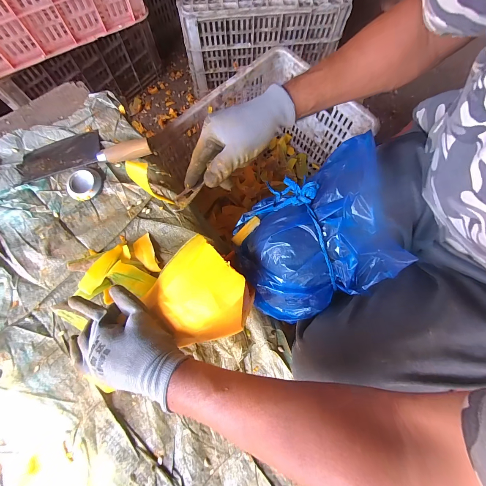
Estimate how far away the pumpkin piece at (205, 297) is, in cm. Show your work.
Endpoints: (171, 258), (243, 330)
Real size ≈ 13.0 cm
Size in pixels = sqrt((243 - 171)^2 + (330 - 258)^2) = 102 px
Focal length ≈ 250 px
Depth = focal length * real size / size in pixels = 250 * 13.0 / 102 = 31.9 cm
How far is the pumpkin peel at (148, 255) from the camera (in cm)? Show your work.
Endpoints: (144, 234), (157, 272)
Real size ≈ 7.2 cm
Size in pixels = sqrt((157 - 144)^2 + (272 - 234)^2) = 40 px
Depth = focal length * real size / size in pixels = 250 * 7.2 / 40 = 45.0 cm
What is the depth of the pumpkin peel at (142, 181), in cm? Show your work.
Endpoints: (125, 162), (174, 204)
Real size ≈ 7.9 cm
Size in pixels = sqrt((174 - 125)^2 + (204 - 162)^2) = 65 px
Depth = focal length * real size / size in pixels = 250 * 7.9 / 65 = 30.4 cm
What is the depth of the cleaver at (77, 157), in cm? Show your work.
Endpoints: (17, 166), (146, 139)
Real size ≈ 25.5 cm
Size in pixels = sqrt((146 - 17)^2 + (166 - 139)^2) = 132 px
Depth = focal length * real size / size in pixels = 250 * 25.5 / 132 = 48.3 cm
